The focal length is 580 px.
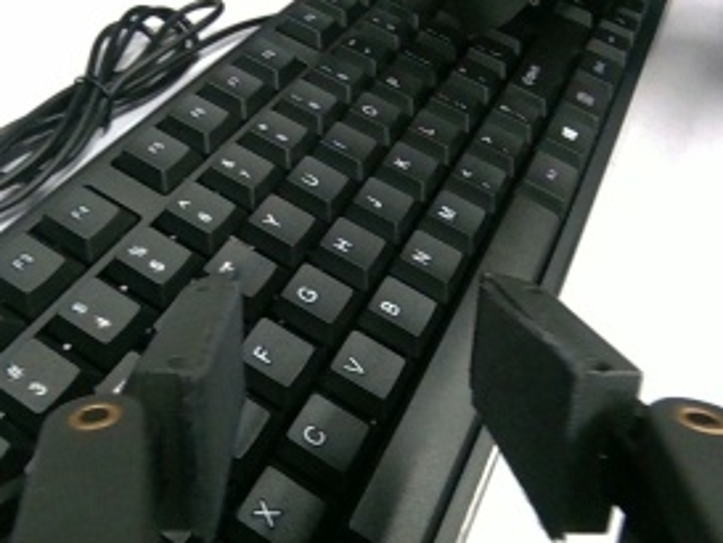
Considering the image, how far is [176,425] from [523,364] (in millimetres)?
47

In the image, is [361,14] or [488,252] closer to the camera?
[488,252]

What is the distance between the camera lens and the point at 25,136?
16.9 centimetres

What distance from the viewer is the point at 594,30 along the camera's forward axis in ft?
0.825

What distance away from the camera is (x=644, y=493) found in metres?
0.064

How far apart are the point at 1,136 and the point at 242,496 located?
132 millimetres

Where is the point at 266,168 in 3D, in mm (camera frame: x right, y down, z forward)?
(-27, -29, 160)

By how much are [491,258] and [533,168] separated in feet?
0.141

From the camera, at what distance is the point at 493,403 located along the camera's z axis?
91mm

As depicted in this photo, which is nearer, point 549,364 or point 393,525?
point 549,364

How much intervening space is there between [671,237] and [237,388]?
178mm

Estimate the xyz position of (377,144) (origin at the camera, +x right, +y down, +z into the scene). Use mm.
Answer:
(4, -39, 178)

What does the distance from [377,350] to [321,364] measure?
1.3 centimetres

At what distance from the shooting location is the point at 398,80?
0.197 metres

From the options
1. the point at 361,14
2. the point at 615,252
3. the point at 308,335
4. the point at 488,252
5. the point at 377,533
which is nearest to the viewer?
the point at 377,533

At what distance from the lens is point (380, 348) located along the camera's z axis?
0.136 meters

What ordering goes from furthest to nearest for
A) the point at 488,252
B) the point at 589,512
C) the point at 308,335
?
the point at 488,252
the point at 308,335
the point at 589,512

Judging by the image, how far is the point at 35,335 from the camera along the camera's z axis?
4.76 inches

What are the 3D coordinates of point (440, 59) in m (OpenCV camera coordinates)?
(0.028, -0.076, 0.210)

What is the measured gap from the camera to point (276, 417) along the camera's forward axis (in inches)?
4.83

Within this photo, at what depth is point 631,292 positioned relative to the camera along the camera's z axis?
0.191 m

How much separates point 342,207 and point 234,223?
32 mm

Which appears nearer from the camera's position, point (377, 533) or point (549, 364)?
point (549, 364)
